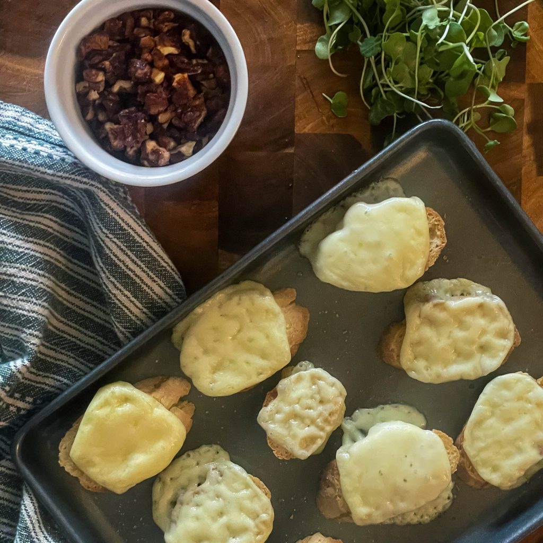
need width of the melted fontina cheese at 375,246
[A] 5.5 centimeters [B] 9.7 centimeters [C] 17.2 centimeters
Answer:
[A] 5.5 centimeters
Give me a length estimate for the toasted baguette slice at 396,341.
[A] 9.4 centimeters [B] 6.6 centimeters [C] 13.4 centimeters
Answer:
[B] 6.6 centimeters
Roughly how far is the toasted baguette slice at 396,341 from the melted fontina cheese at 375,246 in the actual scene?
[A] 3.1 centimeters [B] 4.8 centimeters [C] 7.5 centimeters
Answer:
[B] 4.8 centimeters
